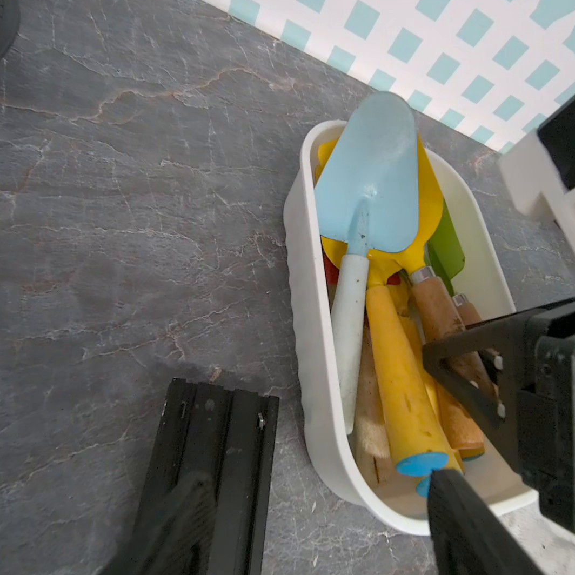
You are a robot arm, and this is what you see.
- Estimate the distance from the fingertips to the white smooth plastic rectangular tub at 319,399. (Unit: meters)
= 0.095
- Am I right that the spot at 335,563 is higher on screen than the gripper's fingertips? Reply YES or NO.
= NO
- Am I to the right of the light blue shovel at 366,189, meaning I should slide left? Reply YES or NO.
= NO
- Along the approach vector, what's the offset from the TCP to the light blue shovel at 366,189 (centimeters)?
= 19.0
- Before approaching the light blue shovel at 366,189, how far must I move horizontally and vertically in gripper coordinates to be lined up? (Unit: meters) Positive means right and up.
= 0.035, 0.032
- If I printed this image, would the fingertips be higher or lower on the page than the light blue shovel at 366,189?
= lower
